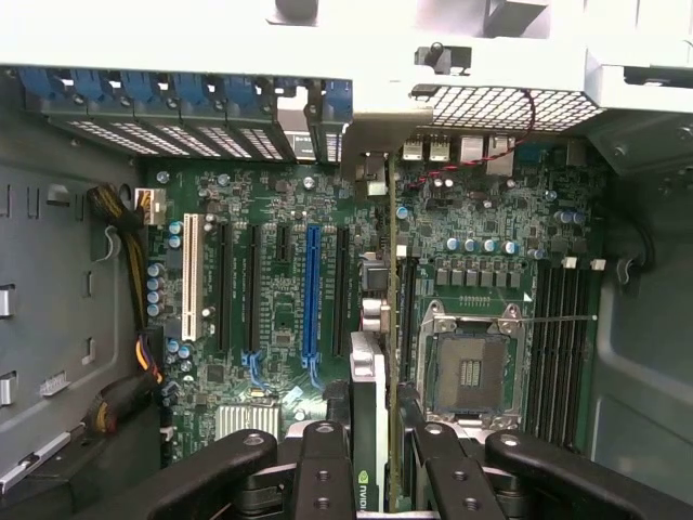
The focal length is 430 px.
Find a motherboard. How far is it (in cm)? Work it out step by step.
Position in the image: (271, 259)
Opposite edges: (147, 310), (590, 289)
Size in the image = √((590 − 147)² + (310 − 289)²) = 443 px
Real size ≈ 30.9 cm
Distance = focal length × real size ÷ size in the image = 430 × 30.9 ÷ 443 = 30.0 cm
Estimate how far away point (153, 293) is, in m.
0.29
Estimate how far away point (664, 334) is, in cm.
25.0
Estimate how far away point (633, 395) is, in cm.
27.1
